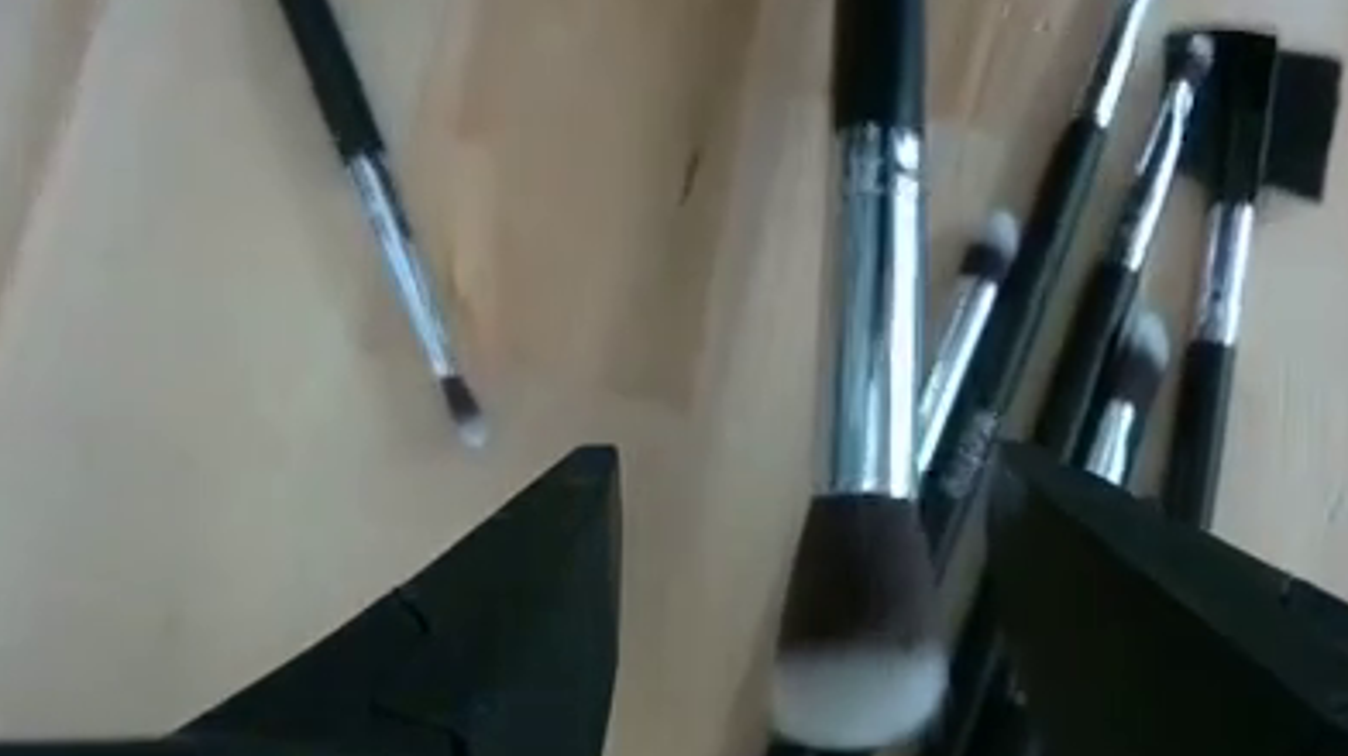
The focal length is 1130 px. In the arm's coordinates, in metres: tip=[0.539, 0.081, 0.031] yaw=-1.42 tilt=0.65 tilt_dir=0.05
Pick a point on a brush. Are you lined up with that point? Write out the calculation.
Brush: pixel (338, 94)
Going straight down, the gripper lands at: (806, 524)
Gap right in the image ≈ -0.059 m
Gap up in the image ≈ 0.058 m
Image right, in the arm's axes = (cos(yaw), sin(yaw)) = (cos(-1.42), sin(-1.42)) = (0.150, -0.989)
Image up, in the arm's axes = (-sin(yaw), cos(yaw)) = (0.989, 0.150)
Move = gap right × image right + gap up × image up = -0.059 × (0.150, -0.989) + 0.058 × (0.989, 0.150) = (0.049, 0.067) m
Target = tip + move = (0.539, 0.081) + (0.049, 0.067) = (0.588, 0.148) m
Distance to move = √(0.049² + 0.067²) = 0.083 m
Lined up (within 0.02 m)? 0.083 ≥ 0.02, so no
